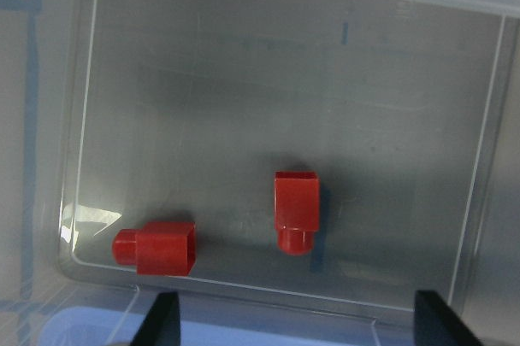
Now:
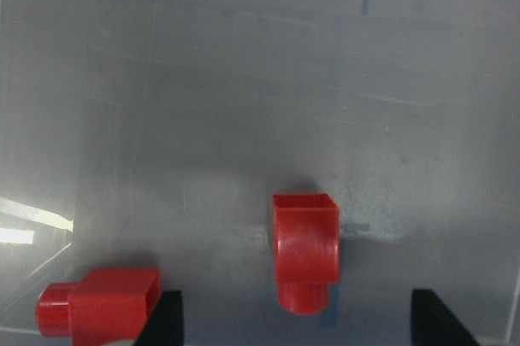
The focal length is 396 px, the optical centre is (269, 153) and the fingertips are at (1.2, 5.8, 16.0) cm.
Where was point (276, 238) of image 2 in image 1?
[275, 199]
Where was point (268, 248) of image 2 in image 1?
[271, 210]
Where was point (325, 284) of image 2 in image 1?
[310, 231]
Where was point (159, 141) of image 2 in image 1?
[196, 133]
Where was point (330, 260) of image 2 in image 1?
[314, 214]
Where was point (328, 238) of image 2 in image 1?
[312, 199]
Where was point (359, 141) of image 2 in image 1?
[339, 134]
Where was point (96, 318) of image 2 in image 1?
[154, 251]
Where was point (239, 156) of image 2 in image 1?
[252, 144]
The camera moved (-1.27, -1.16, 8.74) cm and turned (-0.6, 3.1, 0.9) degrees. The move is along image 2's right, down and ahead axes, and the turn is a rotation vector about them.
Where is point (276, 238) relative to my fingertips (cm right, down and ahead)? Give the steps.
In image 1: (275, 199)
Lens distortion: small
Corrected for the turn = (275, 199) rotated by (0.6, -3.1, -0.9) degrees = (254, 195)
Disparity in y = 195 - 238 = -43 px
Pixels from centre = 195 - 153 = 42 px
Depth = (focal length · move down - pixels from centre · move ahead) / disparity = (396 · (-1.16) - 42 · 8.74) / (-43) = (-459.36 - 367.08) / (-43) = -826.44 / (-43) = 19.2 cm
Right of the camera = (x - centre x) · depth / focal length = (276 - 269) · 19.2 / 396 = 0.3 cm
Down from the camera = (y - centre y) · depth / focal length = (238 - 153) · 19.2 / 396 = 4.1 cm
From the fingertips = (right, down, depth) - fingertips = (0.3, 4.1, 19.2) - (1.2, 5.8, 16.0) = (-0.9, -1.7, 3.2) cm
Between the fingers? no
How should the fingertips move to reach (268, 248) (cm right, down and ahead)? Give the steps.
In image 1: (271, 210)
Lens distortion: small
Corrected for the turn = (271, 210) rotated by (0.6, -3.1, -0.9) degrees = (250, 206)
Disparity in y = 206 - 248 = -42 px
Pixels from centre = 206 - 153 = 53 px
Depth = (focal length · move down - pixels from centre · move ahead) / disparity = (396 · (-1.16) - 53 · 8.74) / (-42) = (-459.36 - 463.22) / (-42) = -922.58 / (-42) = 22.0 cm
Right of the camera = (x - centre x) · depth / focal length = (268 - 269) · 22.0 / 396 = -0.1 cm
Down from the camera = (y - centre y) · depth / focal length = (248 - 153) · 22.0 / 396 = 5.3 cm
From the fingertips = (right, down, depth) - fingertips = (-0.1, 5.3, 22.0) - (1.2, 5.8, 16.0) = (-1.3, -0.5, 6.0) cm
Between the fingers? no
